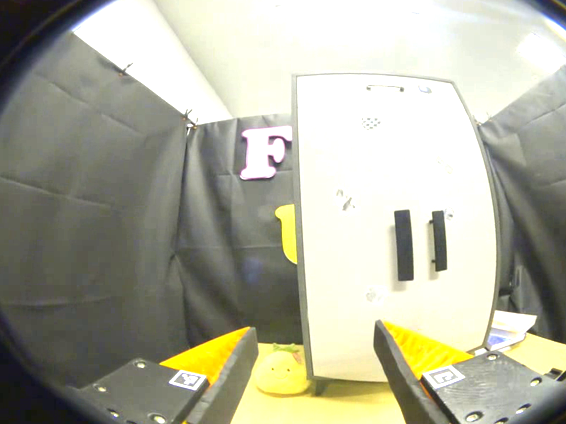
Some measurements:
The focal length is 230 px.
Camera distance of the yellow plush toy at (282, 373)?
551 mm.

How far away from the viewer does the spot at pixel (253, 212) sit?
1229 mm.

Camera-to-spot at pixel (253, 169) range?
1316 mm.

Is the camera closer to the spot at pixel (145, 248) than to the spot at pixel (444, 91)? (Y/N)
N.

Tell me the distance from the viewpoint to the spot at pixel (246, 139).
1387 mm.

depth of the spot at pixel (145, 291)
840 mm.

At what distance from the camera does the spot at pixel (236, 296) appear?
1085 mm.

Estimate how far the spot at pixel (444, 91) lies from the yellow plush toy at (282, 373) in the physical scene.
1199 mm.

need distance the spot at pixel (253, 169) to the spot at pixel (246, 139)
267 mm.

